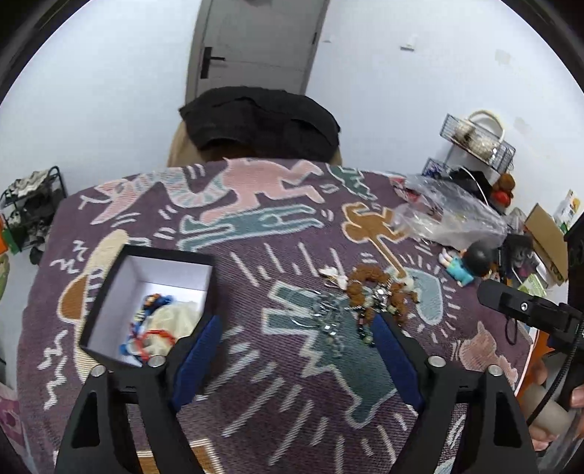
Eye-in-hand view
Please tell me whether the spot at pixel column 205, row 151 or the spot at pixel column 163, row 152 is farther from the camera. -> The spot at pixel column 163, row 152
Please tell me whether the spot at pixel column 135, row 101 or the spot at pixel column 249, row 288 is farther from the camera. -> The spot at pixel column 135, row 101
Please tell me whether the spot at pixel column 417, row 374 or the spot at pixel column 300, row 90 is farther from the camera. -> The spot at pixel column 300, row 90
